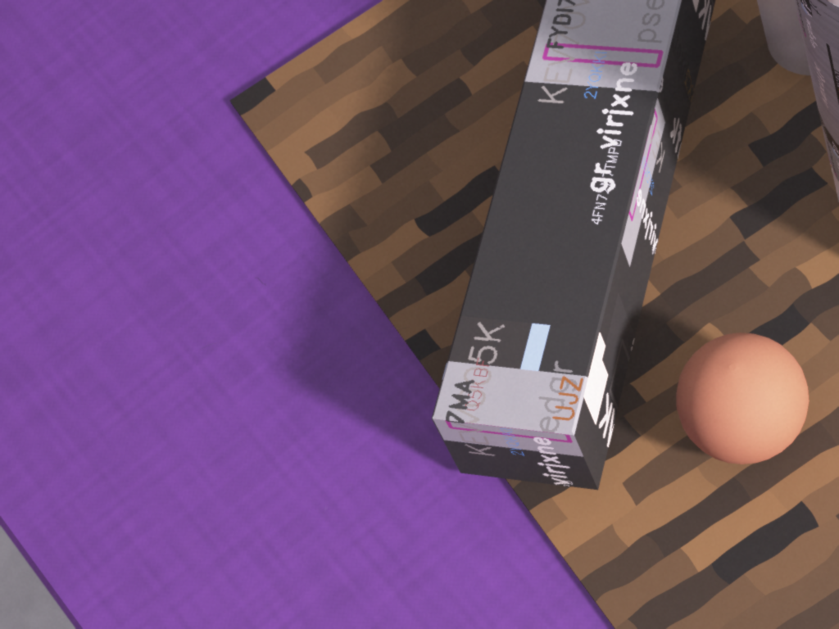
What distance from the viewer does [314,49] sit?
0.946 meters

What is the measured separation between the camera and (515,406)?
809 millimetres

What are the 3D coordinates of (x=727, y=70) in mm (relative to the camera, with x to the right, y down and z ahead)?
(103, -82, 898)

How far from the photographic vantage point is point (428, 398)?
867 mm

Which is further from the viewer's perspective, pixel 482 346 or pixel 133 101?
pixel 133 101

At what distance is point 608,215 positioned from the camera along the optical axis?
32.84 inches

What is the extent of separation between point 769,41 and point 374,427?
18.2 centimetres

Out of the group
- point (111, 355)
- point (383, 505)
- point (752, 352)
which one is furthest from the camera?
point (111, 355)

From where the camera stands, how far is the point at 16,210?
0.946m

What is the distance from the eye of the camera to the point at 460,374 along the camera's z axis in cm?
81.9

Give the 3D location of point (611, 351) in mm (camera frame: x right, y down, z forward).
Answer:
(59, 12, 831)

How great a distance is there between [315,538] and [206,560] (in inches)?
1.43

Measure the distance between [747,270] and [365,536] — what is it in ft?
0.486

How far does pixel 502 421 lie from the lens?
807mm

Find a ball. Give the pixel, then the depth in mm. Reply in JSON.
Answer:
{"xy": [742, 398], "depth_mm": 793}

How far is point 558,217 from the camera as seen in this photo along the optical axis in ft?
2.751

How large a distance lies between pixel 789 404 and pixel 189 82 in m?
0.271

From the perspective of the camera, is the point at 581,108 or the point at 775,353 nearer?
the point at 775,353
